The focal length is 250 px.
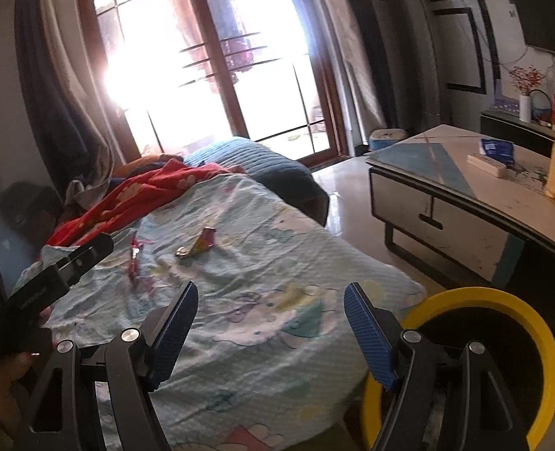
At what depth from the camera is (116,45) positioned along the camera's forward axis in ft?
3.628

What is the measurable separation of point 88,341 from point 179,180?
1.554ft

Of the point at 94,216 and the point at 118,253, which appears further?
the point at 94,216

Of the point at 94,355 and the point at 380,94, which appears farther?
the point at 380,94

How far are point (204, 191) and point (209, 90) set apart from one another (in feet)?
4.542

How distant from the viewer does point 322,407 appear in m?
0.187

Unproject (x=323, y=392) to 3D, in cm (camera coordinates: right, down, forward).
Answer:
(4.3, 15.3, 18.5)

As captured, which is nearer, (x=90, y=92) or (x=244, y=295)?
(x=244, y=295)

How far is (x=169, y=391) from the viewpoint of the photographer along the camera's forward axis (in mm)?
189

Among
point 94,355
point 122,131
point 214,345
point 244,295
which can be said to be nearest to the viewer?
point 94,355

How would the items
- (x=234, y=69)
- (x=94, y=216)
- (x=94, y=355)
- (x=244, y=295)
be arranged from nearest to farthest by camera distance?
(x=94, y=355), (x=244, y=295), (x=94, y=216), (x=234, y=69)

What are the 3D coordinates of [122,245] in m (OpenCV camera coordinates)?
(-0.349, 0.046, 0.478)

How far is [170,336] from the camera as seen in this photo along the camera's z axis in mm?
81

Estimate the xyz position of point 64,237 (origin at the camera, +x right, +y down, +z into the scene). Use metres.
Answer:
(-0.695, 0.042, 0.581)

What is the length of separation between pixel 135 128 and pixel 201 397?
71.63 inches

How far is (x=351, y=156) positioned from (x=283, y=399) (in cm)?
218.7

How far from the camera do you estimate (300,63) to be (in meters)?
1.711

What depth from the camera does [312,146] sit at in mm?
2105

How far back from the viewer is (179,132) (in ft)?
5.334

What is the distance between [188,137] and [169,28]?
0.900 meters

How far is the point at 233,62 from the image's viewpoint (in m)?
1.544

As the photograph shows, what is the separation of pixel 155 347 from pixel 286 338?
0.583 ft

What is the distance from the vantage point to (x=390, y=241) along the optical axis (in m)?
1.049
